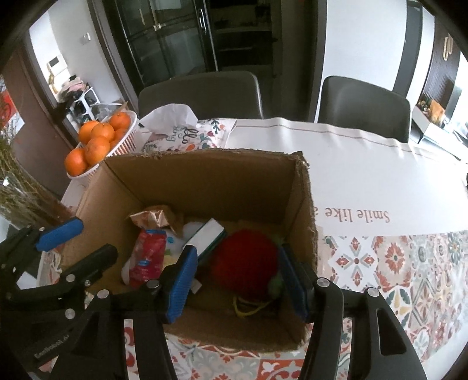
> Width of the red pompom greater than 1.3 inches? Yes or no?
yes
